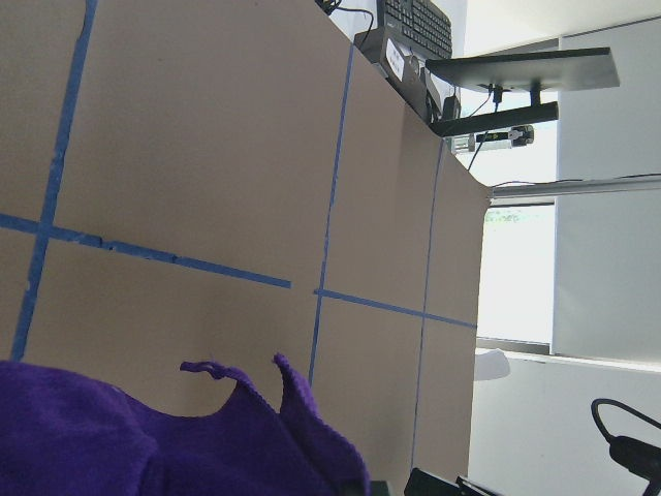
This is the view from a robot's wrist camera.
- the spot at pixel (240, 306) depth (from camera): 559 mm
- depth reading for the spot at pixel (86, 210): 406 mm
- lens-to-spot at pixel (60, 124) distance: 389 mm
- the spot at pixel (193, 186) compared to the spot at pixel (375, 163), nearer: the spot at pixel (193, 186)
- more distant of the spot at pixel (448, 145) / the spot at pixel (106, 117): the spot at pixel (448, 145)
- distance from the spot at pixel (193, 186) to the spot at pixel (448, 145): 802 mm
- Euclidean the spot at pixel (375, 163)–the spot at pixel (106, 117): 493 mm
